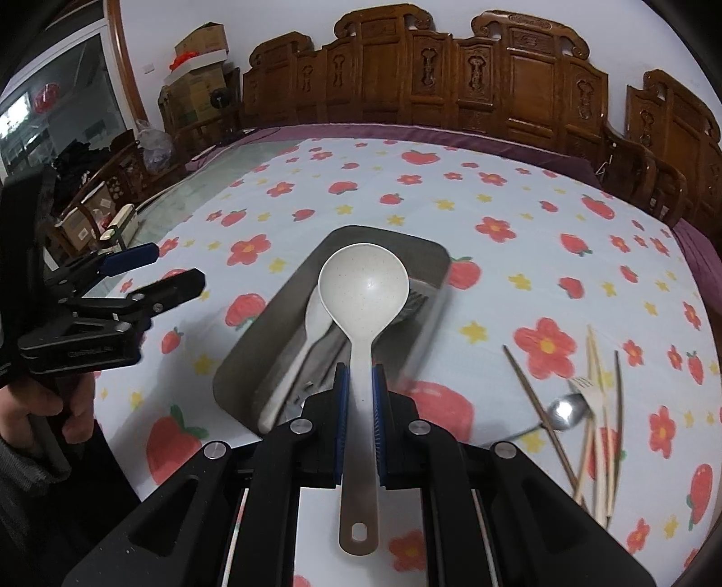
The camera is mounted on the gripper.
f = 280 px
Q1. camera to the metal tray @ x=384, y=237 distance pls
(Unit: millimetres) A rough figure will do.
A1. 264

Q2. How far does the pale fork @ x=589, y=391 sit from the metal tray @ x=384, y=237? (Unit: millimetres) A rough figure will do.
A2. 237

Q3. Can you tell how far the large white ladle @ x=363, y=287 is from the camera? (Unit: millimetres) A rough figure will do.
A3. 161

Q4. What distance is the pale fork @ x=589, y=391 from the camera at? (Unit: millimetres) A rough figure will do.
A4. 162

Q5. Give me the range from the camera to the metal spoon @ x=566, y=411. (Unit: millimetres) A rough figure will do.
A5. 161

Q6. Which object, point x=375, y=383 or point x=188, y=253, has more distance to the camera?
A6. point x=188, y=253

